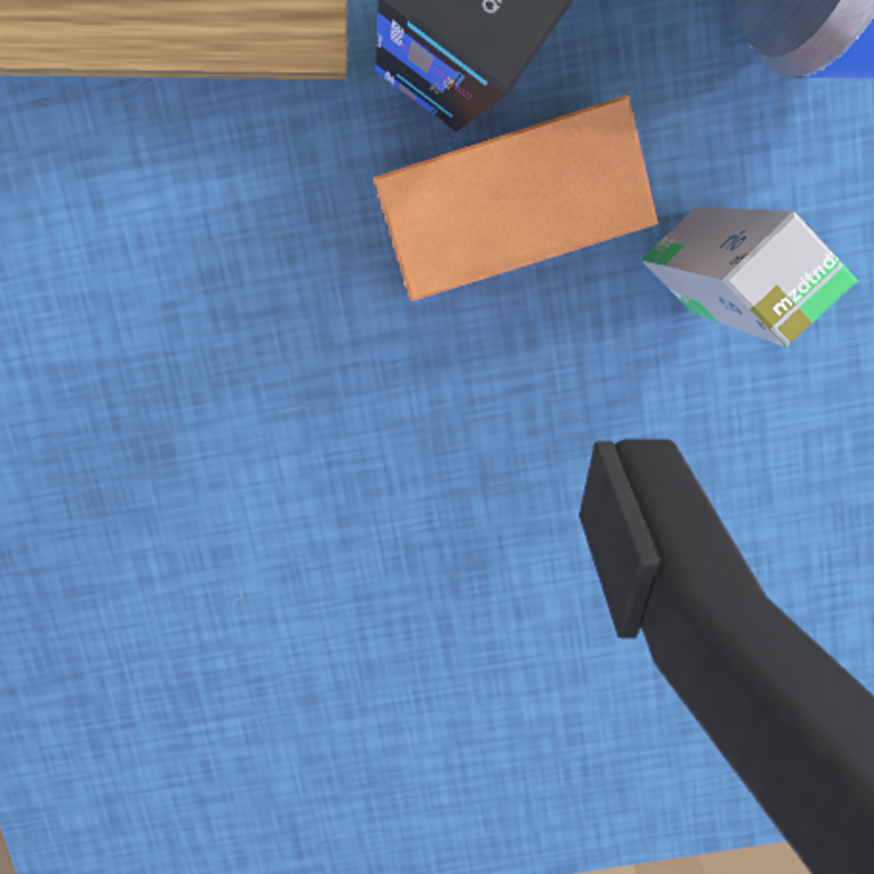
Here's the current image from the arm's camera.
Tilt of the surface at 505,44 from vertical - 90°
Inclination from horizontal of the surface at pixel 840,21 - 72°
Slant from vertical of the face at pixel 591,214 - 90°
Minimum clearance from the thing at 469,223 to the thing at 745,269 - 1 cm
